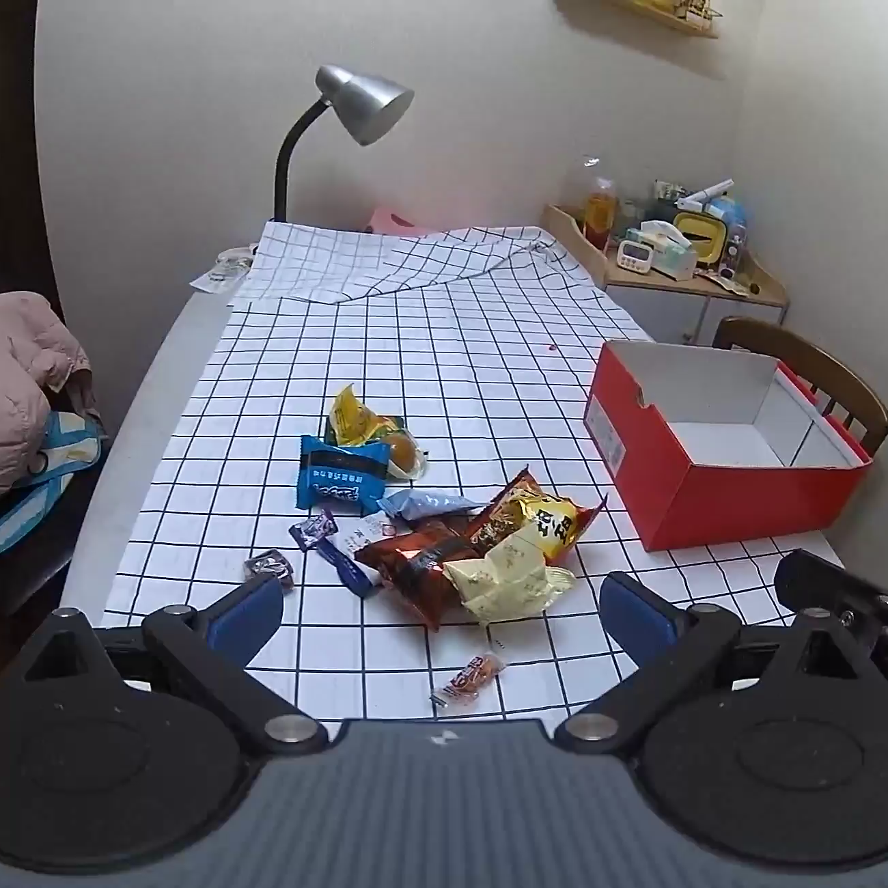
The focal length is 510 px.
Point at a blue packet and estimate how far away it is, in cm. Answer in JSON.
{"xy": [331, 473], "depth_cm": 43.8}
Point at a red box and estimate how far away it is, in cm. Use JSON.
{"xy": [714, 445], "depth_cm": 58.1}
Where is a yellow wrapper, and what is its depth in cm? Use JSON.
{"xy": [509, 584], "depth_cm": 33.3}
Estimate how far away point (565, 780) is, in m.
0.050
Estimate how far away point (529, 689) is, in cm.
33.4
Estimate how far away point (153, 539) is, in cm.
39.7
